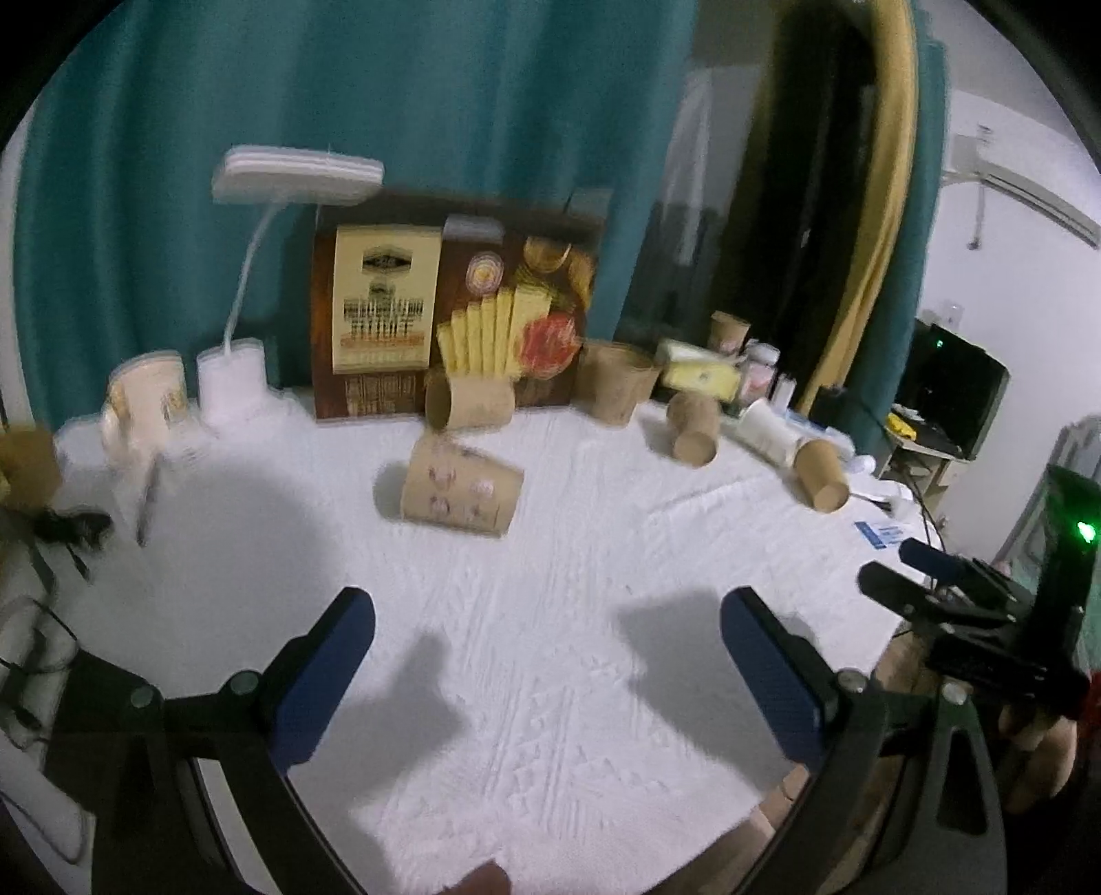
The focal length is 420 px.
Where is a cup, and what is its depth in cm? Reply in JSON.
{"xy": [456, 486], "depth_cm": 30.1}
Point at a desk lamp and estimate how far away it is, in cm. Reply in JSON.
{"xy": [273, 175], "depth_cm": 20.3}
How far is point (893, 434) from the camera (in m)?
0.943
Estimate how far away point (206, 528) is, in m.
0.259
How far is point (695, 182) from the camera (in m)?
1.173
